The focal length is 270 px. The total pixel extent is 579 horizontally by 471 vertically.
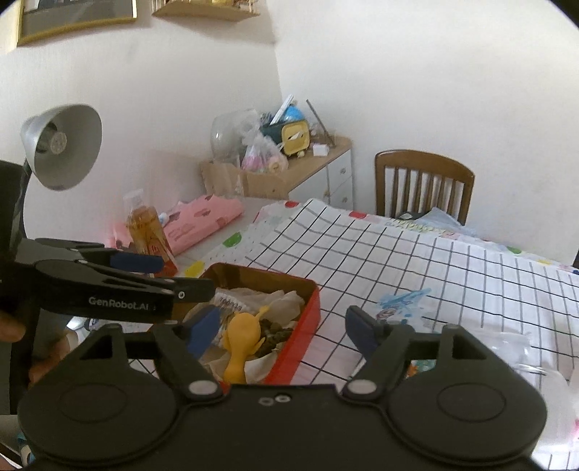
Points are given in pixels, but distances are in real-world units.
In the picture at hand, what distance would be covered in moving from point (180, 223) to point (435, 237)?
629 mm

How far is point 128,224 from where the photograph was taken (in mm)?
444

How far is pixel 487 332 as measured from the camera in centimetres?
29.2

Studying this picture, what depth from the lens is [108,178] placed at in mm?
622

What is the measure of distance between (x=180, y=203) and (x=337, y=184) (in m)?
0.619

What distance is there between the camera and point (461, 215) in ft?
2.904

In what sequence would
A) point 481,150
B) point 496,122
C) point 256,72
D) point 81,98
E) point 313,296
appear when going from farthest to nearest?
point 256,72
point 481,150
point 496,122
point 81,98
point 313,296

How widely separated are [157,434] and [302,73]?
134.4 centimetres

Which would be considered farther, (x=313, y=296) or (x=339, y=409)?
(x=313, y=296)

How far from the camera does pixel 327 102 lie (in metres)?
1.105

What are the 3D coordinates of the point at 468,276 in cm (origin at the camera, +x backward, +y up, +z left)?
(-39.2, -5.1, -32.3)

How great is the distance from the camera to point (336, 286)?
0.433 meters

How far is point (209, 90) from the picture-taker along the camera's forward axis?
2.732 feet

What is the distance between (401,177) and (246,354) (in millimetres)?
1059

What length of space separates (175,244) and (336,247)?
14.08 inches

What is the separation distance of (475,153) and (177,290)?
118.4 cm

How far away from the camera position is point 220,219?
2.128ft

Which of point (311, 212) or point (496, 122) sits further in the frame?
point (496, 122)

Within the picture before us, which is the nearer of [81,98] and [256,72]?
[81,98]

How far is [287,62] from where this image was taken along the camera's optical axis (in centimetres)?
107.2

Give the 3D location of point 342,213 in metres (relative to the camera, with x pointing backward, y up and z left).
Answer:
(-0.628, 0.080, -0.137)

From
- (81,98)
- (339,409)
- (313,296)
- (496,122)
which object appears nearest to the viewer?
(339,409)

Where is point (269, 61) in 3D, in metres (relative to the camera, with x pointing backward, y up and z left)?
(-1.048, 0.873, 0.074)
